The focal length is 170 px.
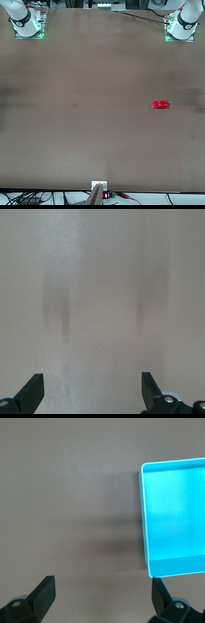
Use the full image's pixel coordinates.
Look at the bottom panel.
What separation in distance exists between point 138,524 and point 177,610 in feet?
1.490

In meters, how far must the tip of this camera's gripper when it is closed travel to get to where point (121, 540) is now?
0.395

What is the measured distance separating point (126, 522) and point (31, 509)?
1.034 feet

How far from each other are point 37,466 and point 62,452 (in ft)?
0.289

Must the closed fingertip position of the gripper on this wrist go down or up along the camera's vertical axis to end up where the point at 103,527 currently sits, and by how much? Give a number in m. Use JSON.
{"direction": "up", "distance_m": 0.039}

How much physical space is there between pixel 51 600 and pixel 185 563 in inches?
19.17

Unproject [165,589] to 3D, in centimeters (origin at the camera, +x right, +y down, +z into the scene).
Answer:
(4.8, 5.3, 12.2)

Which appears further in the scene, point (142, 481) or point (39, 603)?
point (142, 481)

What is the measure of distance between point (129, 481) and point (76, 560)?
0.318 meters

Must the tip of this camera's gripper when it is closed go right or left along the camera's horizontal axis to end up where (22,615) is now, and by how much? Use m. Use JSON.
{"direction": "left", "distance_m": 0.049}

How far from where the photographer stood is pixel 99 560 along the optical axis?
57.0cm

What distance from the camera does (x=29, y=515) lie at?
55.7 centimetres

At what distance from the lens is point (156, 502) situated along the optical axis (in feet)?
1.723

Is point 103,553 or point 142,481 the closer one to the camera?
point 142,481

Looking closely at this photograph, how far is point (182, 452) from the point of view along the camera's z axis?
19.55 inches

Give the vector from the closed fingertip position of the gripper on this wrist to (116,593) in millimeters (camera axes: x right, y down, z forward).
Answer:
(49, 201, 423)

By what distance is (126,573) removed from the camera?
0.572 metres

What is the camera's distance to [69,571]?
0.583 m

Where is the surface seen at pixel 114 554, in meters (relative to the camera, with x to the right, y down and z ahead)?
(0.041, 0.116, 0.563)

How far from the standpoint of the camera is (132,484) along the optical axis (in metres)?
0.522

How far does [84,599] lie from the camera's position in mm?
598

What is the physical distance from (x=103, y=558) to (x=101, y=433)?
0.397m

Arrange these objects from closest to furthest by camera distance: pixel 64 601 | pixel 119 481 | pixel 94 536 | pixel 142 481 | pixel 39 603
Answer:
pixel 39 603
pixel 142 481
pixel 119 481
pixel 94 536
pixel 64 601

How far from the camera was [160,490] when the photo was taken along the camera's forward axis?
0.518 metres

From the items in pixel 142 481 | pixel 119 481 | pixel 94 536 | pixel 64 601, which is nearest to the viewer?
pixel 142 481

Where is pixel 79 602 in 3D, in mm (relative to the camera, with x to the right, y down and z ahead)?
(-83, 297, 601)

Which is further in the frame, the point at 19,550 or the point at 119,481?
the point at 19,550
